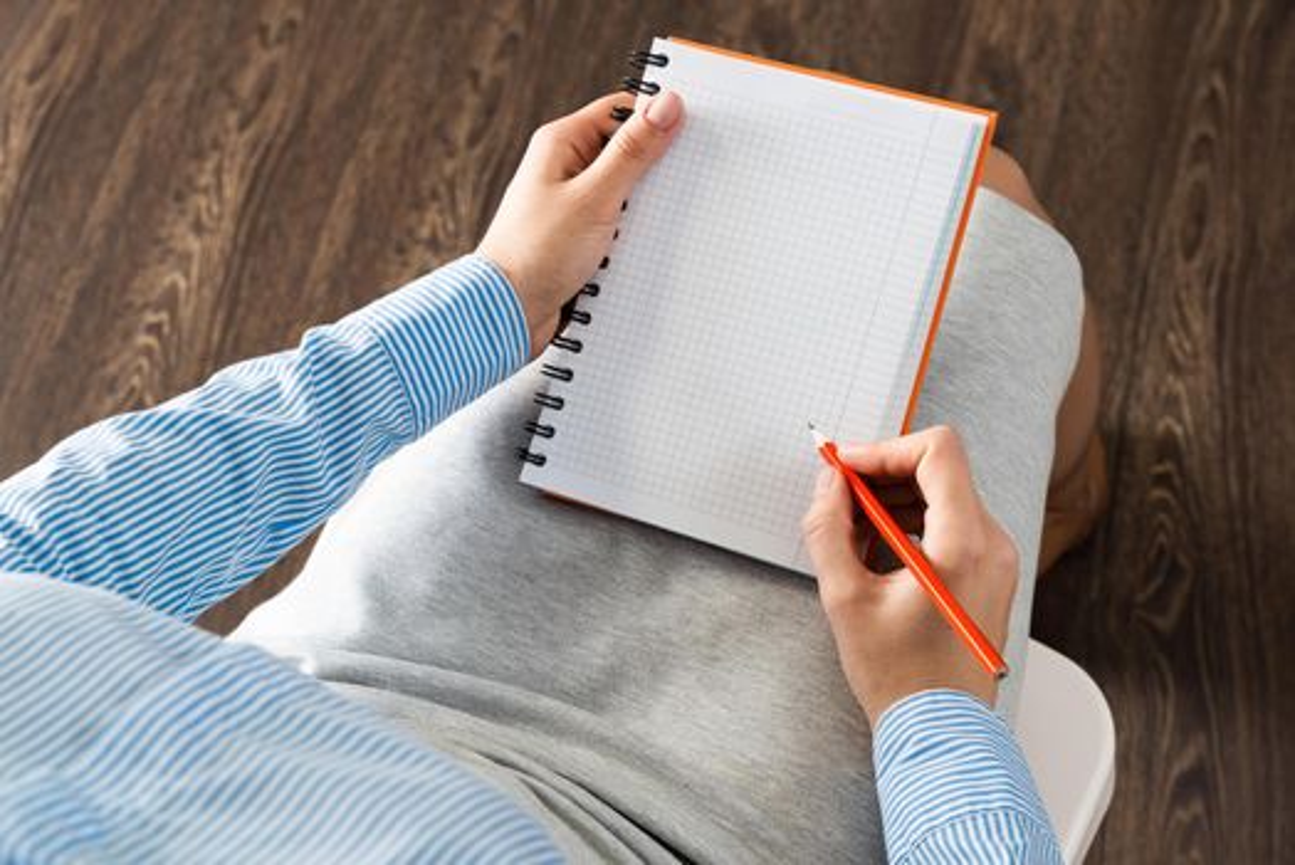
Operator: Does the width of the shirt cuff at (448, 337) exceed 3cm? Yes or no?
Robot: yes
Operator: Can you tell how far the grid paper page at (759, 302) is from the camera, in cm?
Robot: approx. 99.9cm
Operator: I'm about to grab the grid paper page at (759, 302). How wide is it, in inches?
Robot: approx. 5.9in
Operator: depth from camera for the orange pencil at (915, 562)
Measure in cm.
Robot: approx. 91.2cm
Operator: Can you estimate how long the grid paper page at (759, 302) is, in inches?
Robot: approx. 8.7in
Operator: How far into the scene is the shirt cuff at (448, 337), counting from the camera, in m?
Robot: approx. 0.971m
